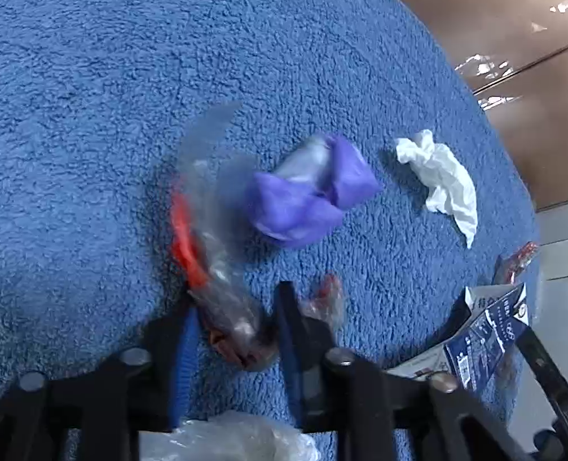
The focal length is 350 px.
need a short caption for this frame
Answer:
Gripper over crumpled litter on blue fabric
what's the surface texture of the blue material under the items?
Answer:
fuzzy, like towel or carpet pile
Work out how far the point at 218,58 is from the red strip located at 183,232.
Answer:
Looks like 8.8 centimeters.
Along the viewing direction, how far away is the point at 535,165?
Answer:
That's 88.4 centimeters.
Which object has the greater depth, the point at 63,274 or the point at 218,58?
Answer:
The point at 218,58 is the more distant one.
The purple wad located at 308,193 — depth?
Answer:
12.6 centimeters, roughly.
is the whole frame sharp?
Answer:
No, the gripper and the items near it are blurry, while the blue fabric is clearer.
